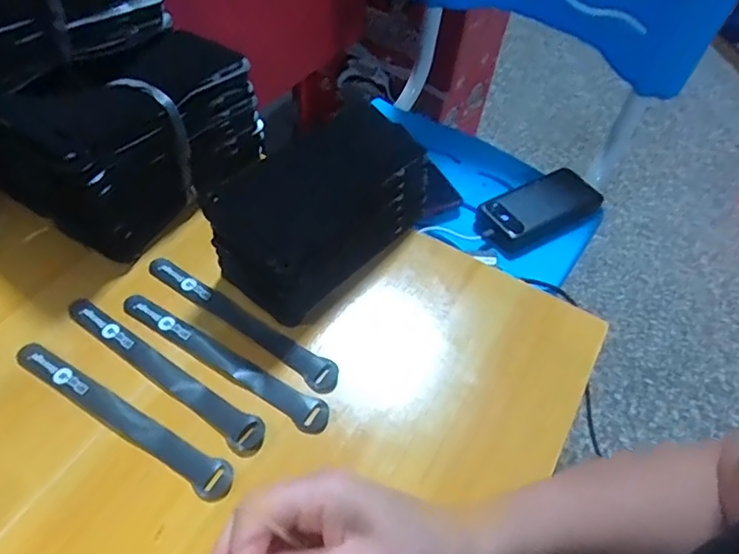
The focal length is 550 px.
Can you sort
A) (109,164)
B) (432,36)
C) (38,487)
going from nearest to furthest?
(38,487) < (109,164) < (432,36)

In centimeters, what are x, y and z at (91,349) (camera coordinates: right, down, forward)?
(-22.5, 5.9, 45.0)

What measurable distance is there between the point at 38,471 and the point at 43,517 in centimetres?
3.7

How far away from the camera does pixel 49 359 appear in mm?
442

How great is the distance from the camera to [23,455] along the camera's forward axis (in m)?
0.40

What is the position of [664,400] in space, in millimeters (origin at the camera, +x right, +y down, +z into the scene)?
(630, 264, 1154)

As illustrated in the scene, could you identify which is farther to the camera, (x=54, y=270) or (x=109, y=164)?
(x=54, y=270)

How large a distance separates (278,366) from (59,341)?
7.13 inches

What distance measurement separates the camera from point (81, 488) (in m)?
0.38

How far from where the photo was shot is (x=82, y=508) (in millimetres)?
372

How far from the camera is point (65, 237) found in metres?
0.53

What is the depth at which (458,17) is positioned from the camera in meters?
1.00

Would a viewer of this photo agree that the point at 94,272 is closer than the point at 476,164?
Yes

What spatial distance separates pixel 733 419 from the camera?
1196mm

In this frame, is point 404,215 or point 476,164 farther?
point 476,164

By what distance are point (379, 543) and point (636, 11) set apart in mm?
905

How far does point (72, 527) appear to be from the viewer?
0.36 meters

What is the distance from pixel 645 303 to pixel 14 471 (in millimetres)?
1377

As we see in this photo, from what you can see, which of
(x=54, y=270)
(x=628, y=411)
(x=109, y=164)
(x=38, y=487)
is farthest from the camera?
(x=628, y=411)

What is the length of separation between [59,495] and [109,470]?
33 millimetres

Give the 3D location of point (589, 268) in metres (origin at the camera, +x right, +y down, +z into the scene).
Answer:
(0.555, -0.021, 1.374)

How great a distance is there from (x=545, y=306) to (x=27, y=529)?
17.68 inches

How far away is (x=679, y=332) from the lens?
1.33 m
